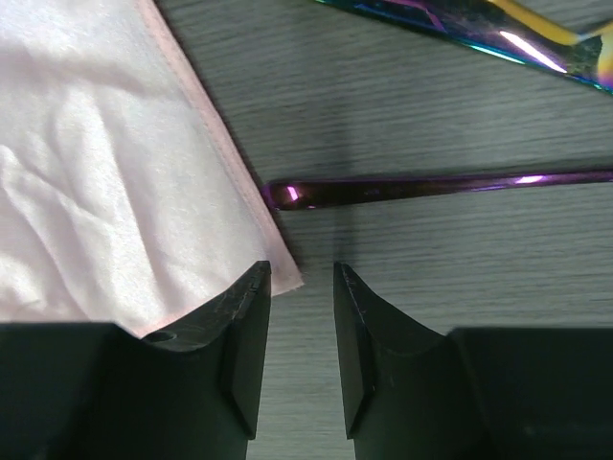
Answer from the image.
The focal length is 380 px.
Where along the depth axis is point (195,207), counting from the camera? Roughly is fine. Answer: I'd say 0.15 metres.
Camera distance of point (589,43)? Roughly is fine. Answer: It's about 0.11 metres away.
What depth does the camera see point (587,310) at? Roughly is fine. Answer: 0.14 metres.
which of point (352,379) and point (194,163) does the camera see from farther away Answer: Looks like point (194,163).
How far away does point (351,114) sit from the point where this was shot? Roughly is fine. Answer: Maybe 0.13 metres.
How far from the camera would you say point (583,133) is? Roughly is fine. Answer: Looks like 0.12 metres.
Report the point-to-point distance between point (589,43) and point (195,207). Roughly is fine. Answer: That's roughly 0.14 metres.
